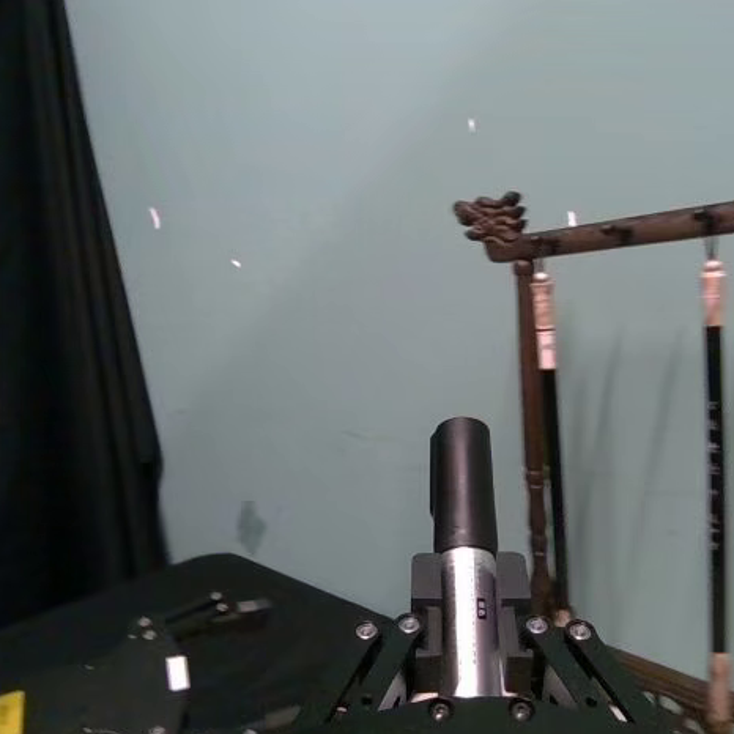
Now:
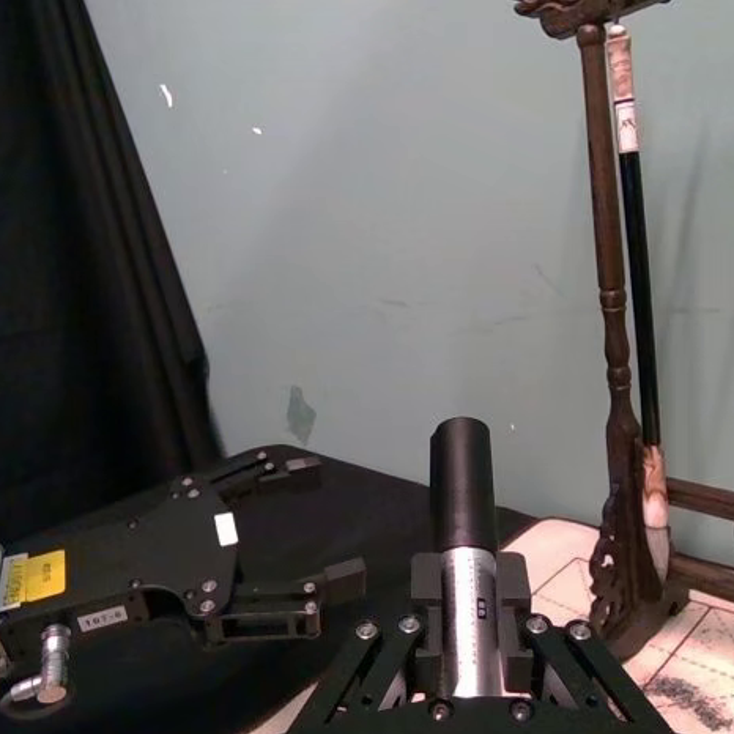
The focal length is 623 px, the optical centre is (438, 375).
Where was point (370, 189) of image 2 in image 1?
[336, 331]
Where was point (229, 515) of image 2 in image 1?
[181, 659]
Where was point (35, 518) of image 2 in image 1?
out of view
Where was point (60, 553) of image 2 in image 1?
[18, 695]
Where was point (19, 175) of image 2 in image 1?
[2, 278]
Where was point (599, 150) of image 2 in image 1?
[527, 356]
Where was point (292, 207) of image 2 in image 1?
[262, 335]
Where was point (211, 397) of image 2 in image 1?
[163, 499]
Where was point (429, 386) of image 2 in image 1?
[377, 515]
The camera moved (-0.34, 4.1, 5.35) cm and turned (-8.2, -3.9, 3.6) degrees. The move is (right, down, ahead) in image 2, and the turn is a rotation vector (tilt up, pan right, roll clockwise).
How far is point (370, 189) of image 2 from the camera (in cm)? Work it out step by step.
In image 1: (336, 331)
Lens distortion: small
Without the rotation = (336, 331) rotated by (8.2, 3.9, -3.6) degrees = (372, 246)
Disparity in y = 246 − 189 = 57 px
Pixels from centre = 246 − 375 = -129 px
Depth = (focal length × move down − pixels from centre × move ahead) / disparity = (623 × 4.1 − (-129) × 5.35) / 57 = (2554.3 − (-690.15)) / 57 = 3244.45 / 57 = 56.9 cm
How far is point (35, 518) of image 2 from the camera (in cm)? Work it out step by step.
In image 1: out of view, so can't triangulate
Estimated depth ≈ 79.6 cm
